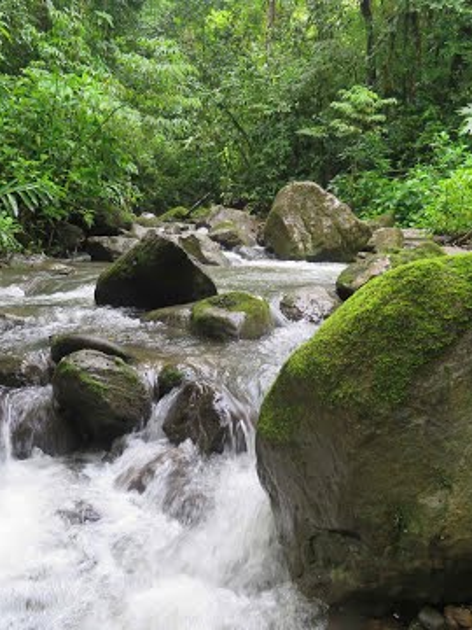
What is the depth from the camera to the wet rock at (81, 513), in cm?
327.1
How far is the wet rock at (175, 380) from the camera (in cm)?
424.6
